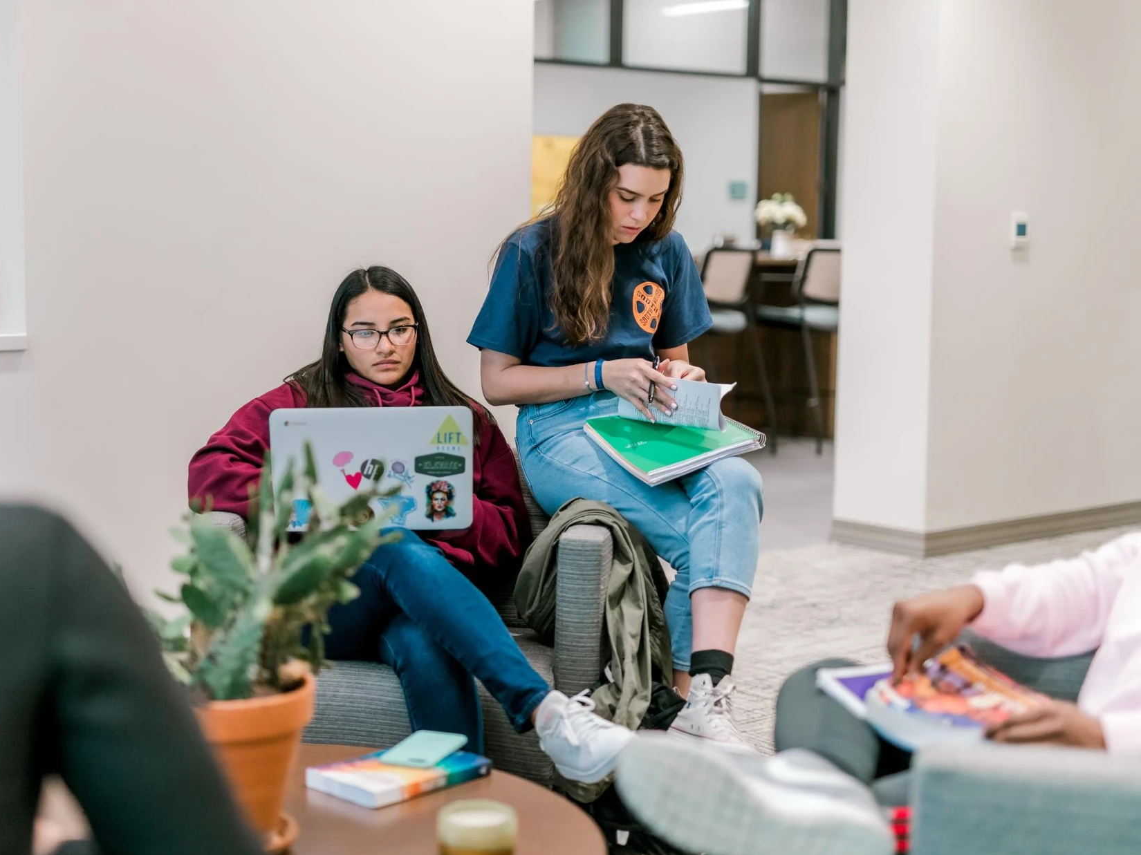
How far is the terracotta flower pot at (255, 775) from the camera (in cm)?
130.9
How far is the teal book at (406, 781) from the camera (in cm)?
157.0
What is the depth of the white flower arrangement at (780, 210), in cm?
823.4
